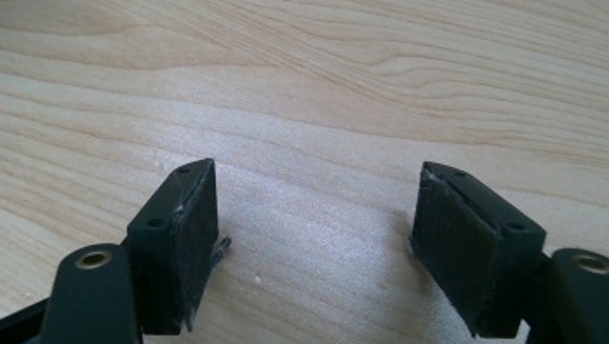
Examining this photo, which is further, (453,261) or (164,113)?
(164,113)

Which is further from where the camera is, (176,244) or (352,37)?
(352,37)

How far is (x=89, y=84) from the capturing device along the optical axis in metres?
0.133

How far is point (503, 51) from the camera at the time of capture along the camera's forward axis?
0.500ft

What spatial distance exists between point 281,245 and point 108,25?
0.379 ft

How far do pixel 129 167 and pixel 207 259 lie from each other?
0.051 metres

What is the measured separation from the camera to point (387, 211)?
116mm

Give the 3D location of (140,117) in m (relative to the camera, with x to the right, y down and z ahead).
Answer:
(-0.057, -0.019, 0.128)

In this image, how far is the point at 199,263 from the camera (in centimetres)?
7.8

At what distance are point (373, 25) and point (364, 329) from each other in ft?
0.383

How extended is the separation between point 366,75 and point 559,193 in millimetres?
74

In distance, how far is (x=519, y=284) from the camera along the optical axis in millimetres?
69

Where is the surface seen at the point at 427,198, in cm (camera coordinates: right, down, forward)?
(2.9, 0.6, 9.0)

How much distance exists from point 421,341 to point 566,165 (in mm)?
78

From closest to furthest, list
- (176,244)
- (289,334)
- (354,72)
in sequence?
(176,244)
(289,334)
(354,72)

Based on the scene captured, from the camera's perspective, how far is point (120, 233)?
107 millimetres

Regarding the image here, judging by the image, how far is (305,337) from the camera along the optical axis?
3.81 inches

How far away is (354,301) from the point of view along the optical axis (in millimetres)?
102

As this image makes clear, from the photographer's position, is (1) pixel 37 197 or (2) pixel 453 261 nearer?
(2) pixel 453 261

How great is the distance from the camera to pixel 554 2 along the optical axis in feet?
0.551

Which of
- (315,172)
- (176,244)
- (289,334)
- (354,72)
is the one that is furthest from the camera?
(354,72)

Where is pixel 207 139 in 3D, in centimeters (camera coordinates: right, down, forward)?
(-3.2, -1.1, 12.4)

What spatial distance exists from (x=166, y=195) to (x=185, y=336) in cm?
4.3
